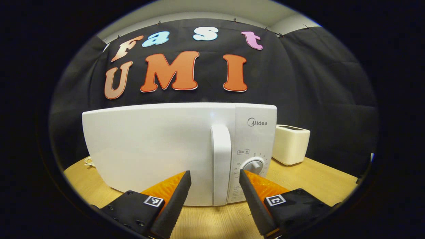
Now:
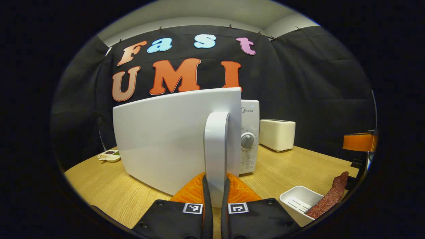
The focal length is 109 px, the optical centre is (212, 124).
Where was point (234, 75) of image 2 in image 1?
[238, 71]
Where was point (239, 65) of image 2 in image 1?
[244, 59]
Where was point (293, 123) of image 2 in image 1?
[307, 132]
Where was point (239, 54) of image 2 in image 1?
[245, 48]
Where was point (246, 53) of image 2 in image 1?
[252, 47]
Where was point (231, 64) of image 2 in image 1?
[235, 59]
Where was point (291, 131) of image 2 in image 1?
[305, 142]
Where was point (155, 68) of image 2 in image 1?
[148, 62]
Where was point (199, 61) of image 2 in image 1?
[198, 54]
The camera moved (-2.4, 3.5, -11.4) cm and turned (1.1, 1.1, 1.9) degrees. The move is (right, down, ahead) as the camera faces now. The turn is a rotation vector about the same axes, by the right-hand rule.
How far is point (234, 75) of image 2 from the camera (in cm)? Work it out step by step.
Same point in image 1: (238, 71)
Lens distortion: too large to triangulate
Depth ≈ 75.9 cm
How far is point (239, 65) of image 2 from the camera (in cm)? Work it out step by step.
Same point in image 1: (244, 59)
Lens distortion: too large to triangulate
Depth ≈ 75.7 cm
